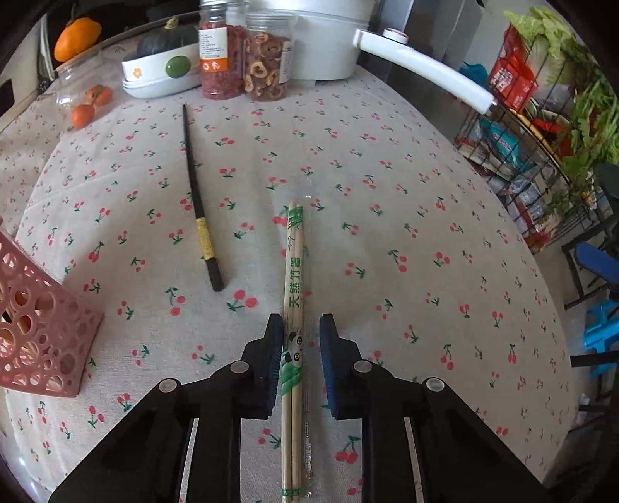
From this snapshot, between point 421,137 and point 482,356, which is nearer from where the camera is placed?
point 482,356

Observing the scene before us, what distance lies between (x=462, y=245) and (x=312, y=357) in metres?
0.160

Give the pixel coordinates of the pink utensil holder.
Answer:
(42,339)

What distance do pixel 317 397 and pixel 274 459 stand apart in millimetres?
43

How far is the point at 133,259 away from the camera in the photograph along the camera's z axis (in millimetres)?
132

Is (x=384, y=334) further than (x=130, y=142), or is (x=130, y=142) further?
(x=130, y=142)

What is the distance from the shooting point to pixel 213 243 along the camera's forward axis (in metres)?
0.145

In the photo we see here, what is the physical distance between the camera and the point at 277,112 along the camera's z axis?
0.755ft

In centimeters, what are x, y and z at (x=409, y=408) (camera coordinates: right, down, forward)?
(3.3, 4.5, 5.8)

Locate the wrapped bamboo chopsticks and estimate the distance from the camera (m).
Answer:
[293,278], 0.140 m

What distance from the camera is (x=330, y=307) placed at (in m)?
0.136

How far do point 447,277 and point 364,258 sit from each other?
0.229 feet

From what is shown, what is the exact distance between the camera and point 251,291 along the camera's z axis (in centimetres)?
13.4

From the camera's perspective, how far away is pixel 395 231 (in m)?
0.170

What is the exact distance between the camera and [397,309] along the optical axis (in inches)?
5.51

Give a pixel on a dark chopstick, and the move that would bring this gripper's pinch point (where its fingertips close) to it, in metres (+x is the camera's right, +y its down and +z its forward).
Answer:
(200, 209), offset (-0.072, -0.071, 0.023)

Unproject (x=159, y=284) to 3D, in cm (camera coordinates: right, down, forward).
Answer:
(-8.9, 1.5, 12.8)

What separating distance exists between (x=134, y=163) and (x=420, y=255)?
0.264 metres

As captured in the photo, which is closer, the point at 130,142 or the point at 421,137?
the point at 130,142

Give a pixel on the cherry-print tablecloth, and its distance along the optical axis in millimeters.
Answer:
(386,232), 168 millimeters

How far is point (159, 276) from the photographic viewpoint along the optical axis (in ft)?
0.427
